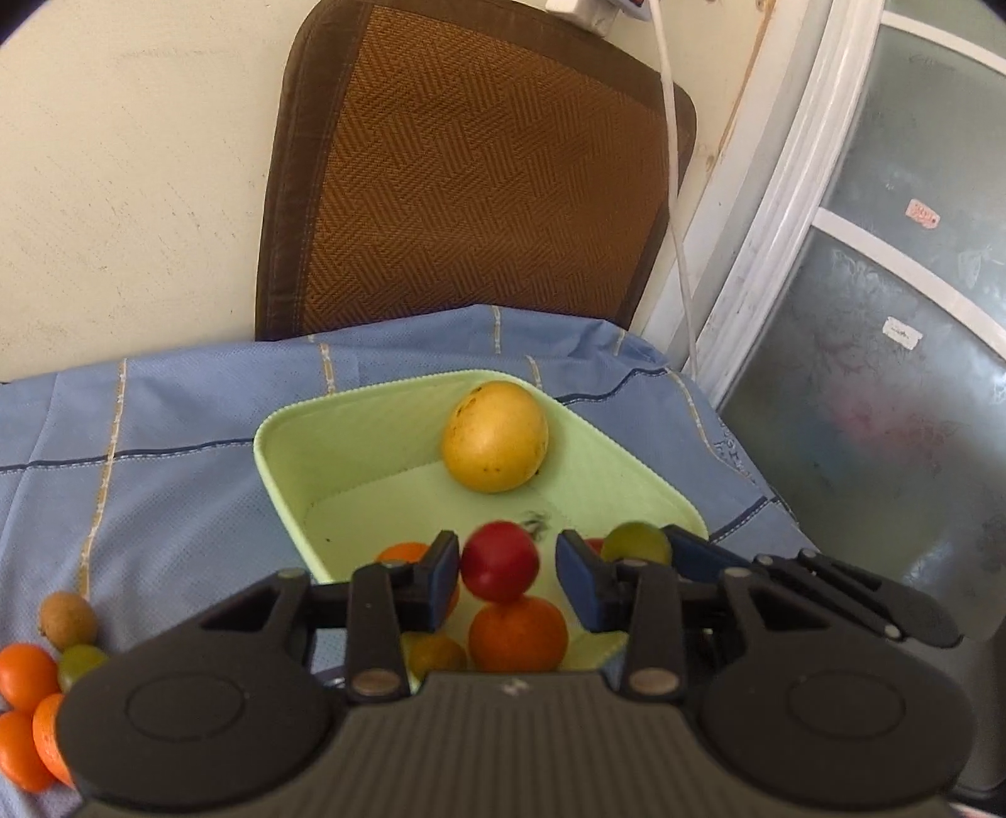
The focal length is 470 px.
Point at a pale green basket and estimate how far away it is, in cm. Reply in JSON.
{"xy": [402, 391], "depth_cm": 24.7}
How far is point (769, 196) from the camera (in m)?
0.41
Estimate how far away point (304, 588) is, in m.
0.09
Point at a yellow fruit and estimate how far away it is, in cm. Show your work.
Position in the image: (494, 434)
Edges: (455, 480), (536, 399)
Span in pixels = √((536 − 455)² + (480 − 399)²) = 115 px
Real span ≈ 6.0 cm
Depth = focal length × real span ÷ span in pixels = 470 × 6.0 ÷ 115 = 24.5 cm
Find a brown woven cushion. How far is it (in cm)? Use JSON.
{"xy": [477, 176], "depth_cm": 30.5}
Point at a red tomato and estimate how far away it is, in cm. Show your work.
Position in the image: (499, 560)
Edges: (500, 521), (500, 603)
Span in pixels = 603 − 521 = 82 px
Real span ≈ 2.6 cm
Depth = focal length × real span ÷ span in pixels = 470 × 2.6 ÷ 82 = 14.9 cm
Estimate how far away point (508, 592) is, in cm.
14.1
